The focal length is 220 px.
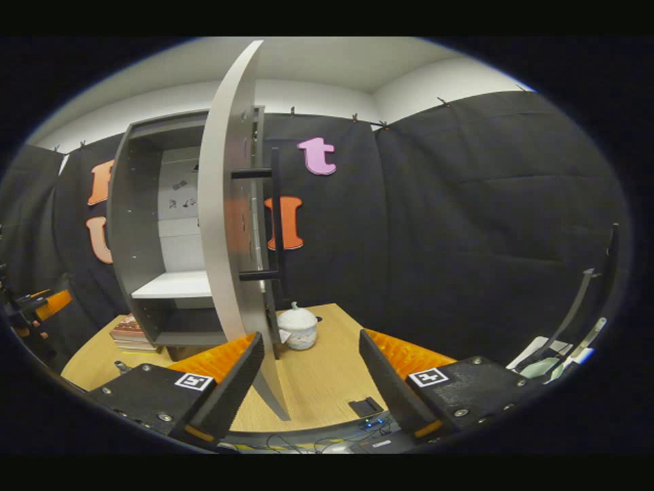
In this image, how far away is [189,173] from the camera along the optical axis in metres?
0.681

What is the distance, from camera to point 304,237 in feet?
3.511

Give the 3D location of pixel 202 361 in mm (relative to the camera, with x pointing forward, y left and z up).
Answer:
(81, 61, -66)

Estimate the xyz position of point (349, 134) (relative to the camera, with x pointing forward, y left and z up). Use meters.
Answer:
(1.132, -0.147, 0.749)

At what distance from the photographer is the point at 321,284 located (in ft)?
3.680

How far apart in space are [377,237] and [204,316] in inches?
39.54

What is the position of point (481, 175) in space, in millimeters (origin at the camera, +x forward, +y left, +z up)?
(740, -702, 354)

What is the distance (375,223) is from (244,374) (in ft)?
3.953

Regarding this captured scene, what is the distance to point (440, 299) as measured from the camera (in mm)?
984

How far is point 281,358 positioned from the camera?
0.610 metres

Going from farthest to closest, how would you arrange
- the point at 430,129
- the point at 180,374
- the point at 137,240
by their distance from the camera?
the point at 430,129 → the point at 137,240 → the point at 180,374

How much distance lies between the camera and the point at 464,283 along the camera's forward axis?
87.0cm

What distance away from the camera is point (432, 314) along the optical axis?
1017 mm

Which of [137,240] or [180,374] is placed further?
[137,240]

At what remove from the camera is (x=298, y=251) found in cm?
106.4

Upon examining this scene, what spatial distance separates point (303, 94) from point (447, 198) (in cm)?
126.9

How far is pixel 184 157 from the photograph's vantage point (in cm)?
66.1

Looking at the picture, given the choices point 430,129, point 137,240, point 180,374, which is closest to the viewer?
point 180,374

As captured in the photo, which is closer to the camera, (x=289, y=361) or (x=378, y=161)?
(x=289, y=361)

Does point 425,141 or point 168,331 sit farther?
point 425,141

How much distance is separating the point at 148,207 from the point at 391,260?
4.144 feet

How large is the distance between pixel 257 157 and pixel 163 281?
546 millimetres

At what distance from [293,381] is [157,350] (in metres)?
0.517
